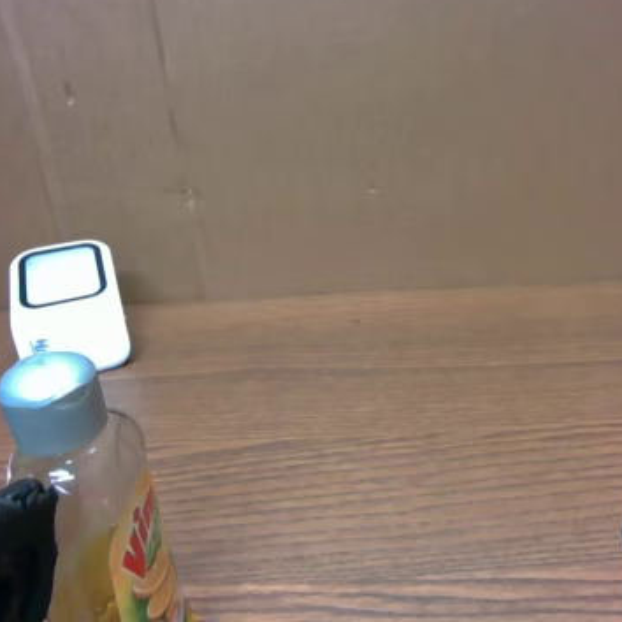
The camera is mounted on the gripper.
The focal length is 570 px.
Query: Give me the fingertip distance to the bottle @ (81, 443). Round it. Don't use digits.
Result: Thirteen centimetres
